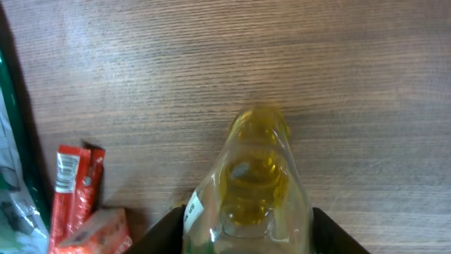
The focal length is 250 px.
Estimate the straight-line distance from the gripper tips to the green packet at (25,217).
23.4 centimetres, roughly.
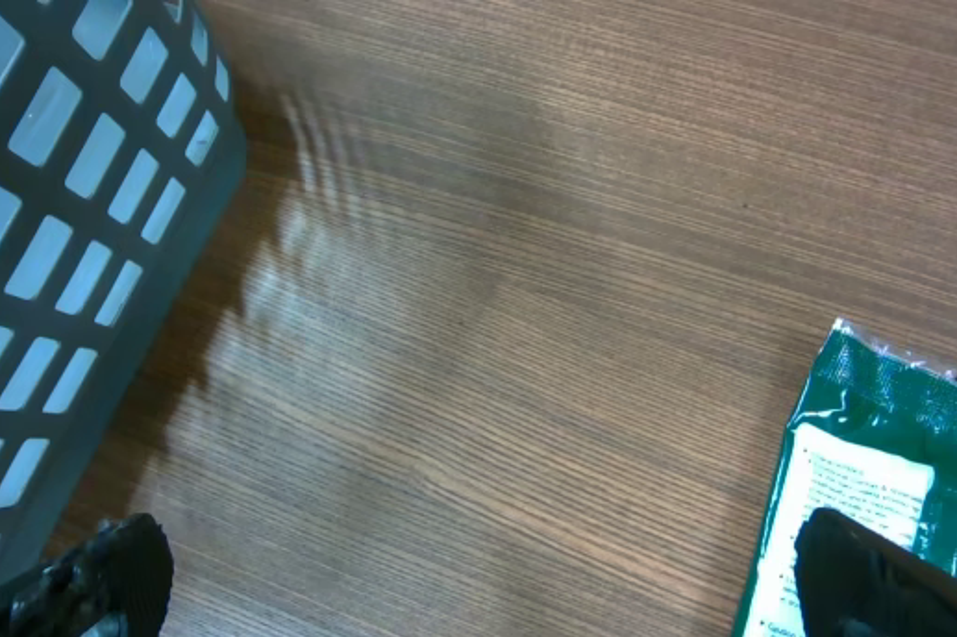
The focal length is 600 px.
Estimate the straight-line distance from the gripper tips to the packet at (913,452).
22.0 centimetres, roughly.
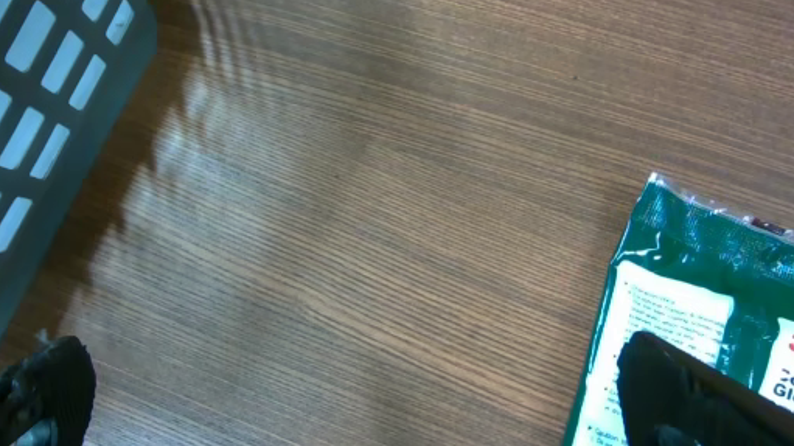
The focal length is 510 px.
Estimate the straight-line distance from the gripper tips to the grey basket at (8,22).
17.8 centimetres, roughly.
